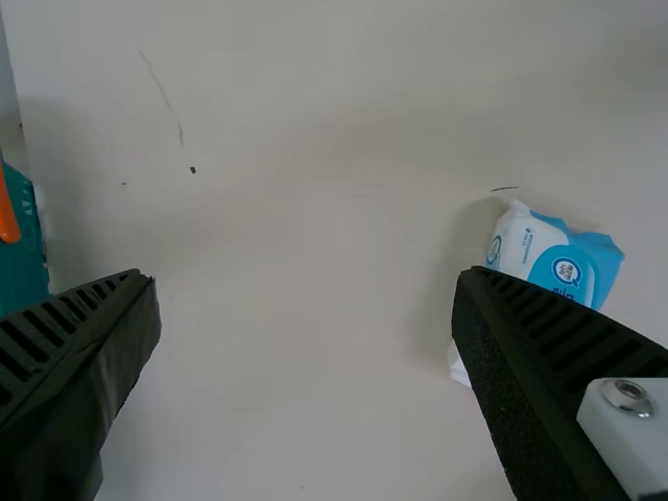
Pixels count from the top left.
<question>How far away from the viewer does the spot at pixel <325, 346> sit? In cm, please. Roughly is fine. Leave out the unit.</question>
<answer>30</answer>
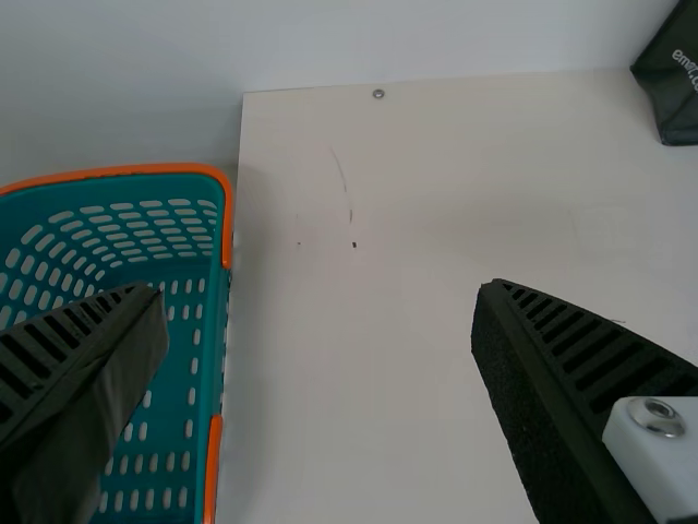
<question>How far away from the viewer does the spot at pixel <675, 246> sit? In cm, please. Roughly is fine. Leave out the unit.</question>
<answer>42</answer>
